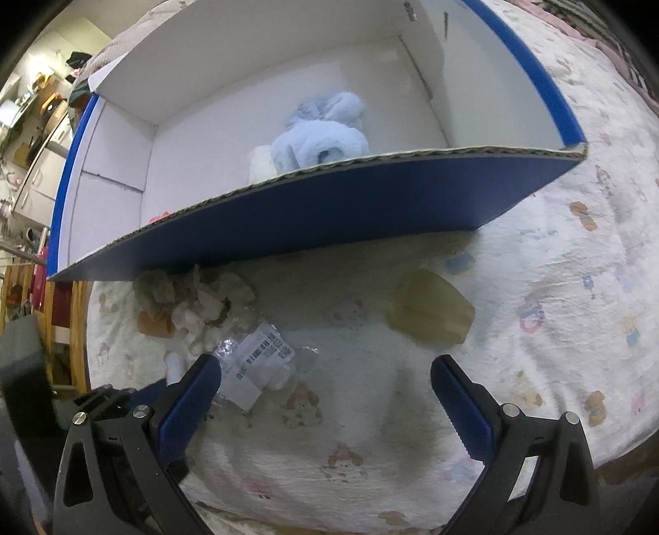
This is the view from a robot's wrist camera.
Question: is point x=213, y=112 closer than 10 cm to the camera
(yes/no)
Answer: No.

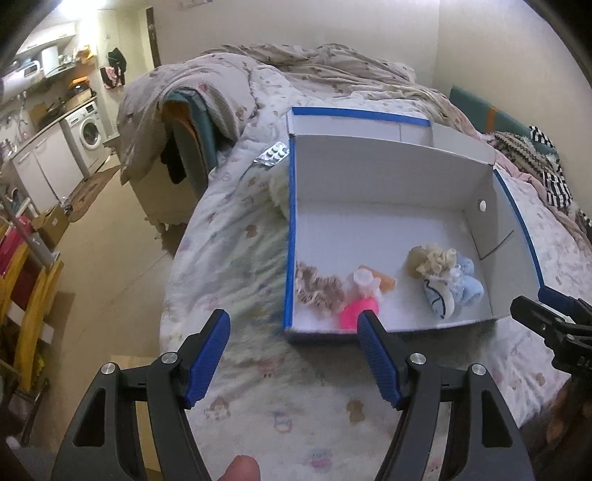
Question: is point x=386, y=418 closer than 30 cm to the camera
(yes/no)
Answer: Yes.

